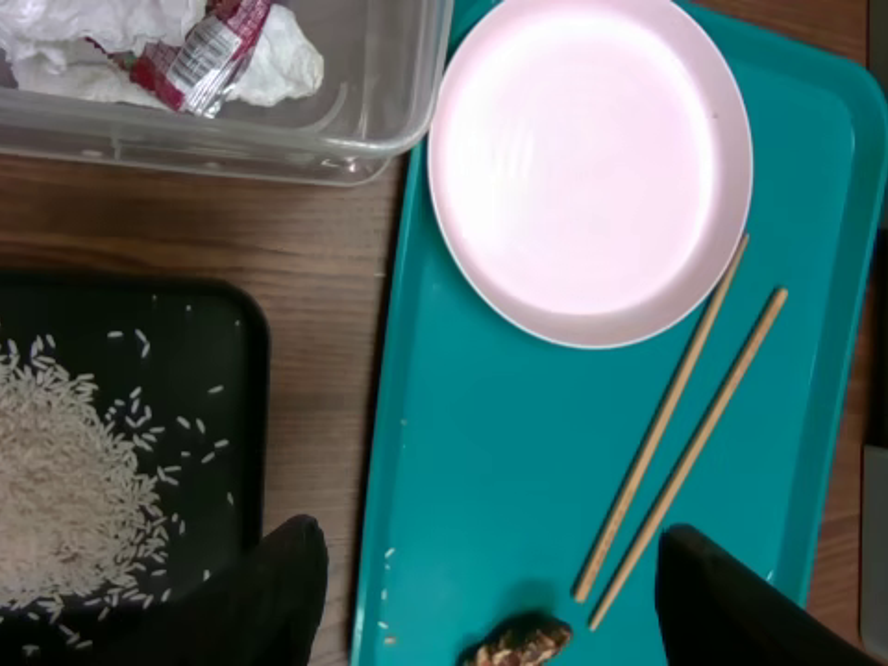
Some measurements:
the teal tray at (515, 415) left/right of gripper:
right
gripper advance needed to reach the black tray at (202, 322) (centimeters):
17.5
the black tray at (202, 322) side-to-side offset from the fingertips (centimeters):
left 13.2
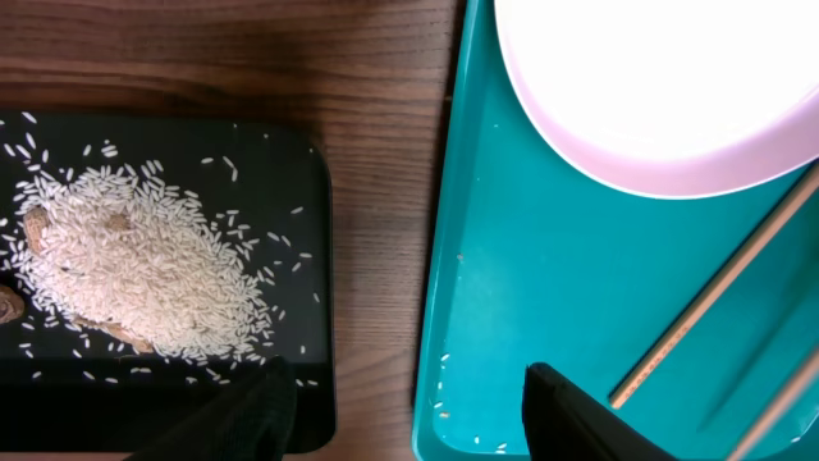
the black tray at (69, 414) left/right of gripper:
left
gripper advance needed to reach the teal tray at (576, 261) (centimeters):
12.8
the teal tray at (576, 261) side-to-side offset from the fingertips (centimeters):
right 9.2
